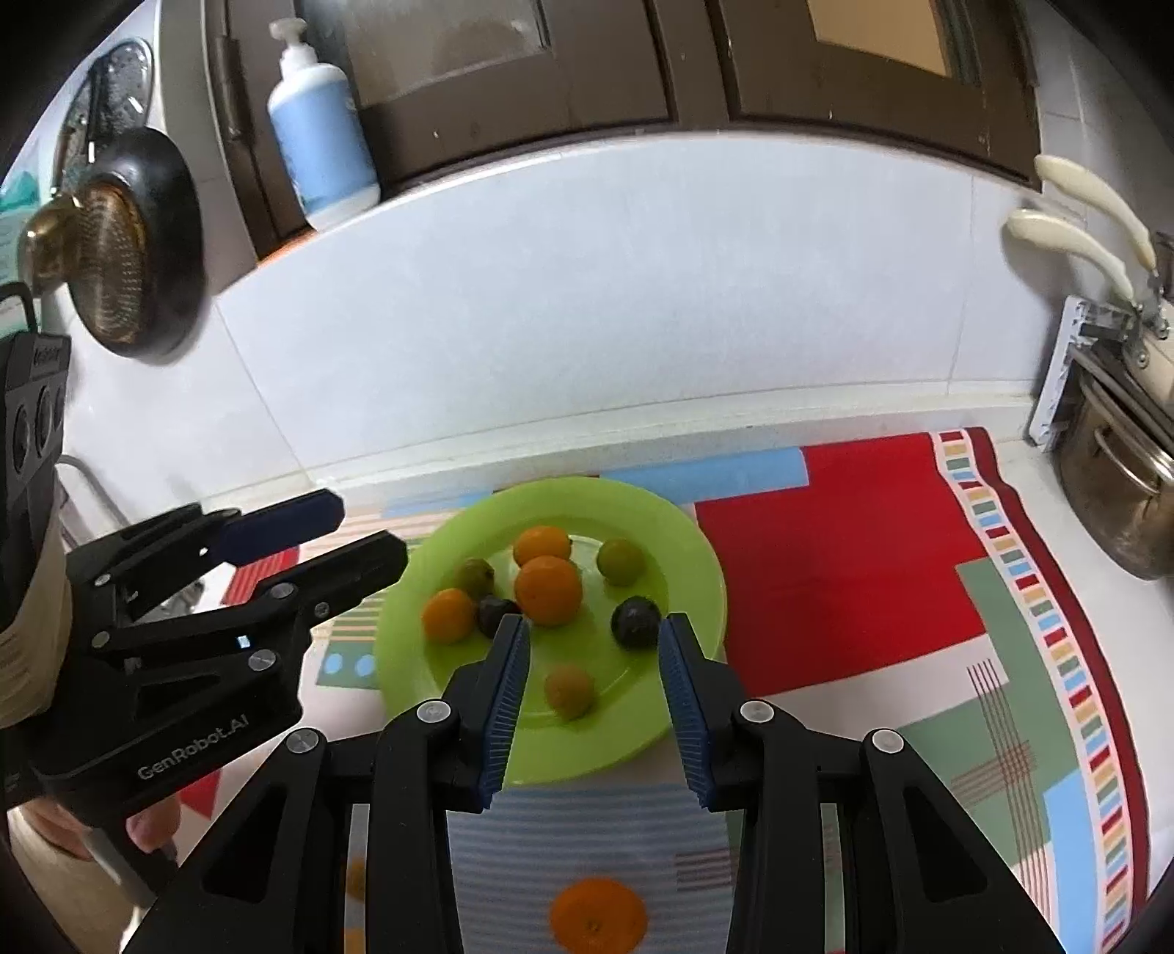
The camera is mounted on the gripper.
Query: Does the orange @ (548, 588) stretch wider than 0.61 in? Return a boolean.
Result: true
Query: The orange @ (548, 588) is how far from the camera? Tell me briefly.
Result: 9.7 in from the camera.
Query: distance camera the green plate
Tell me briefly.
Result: It's roughly 10.2 in from the lens.
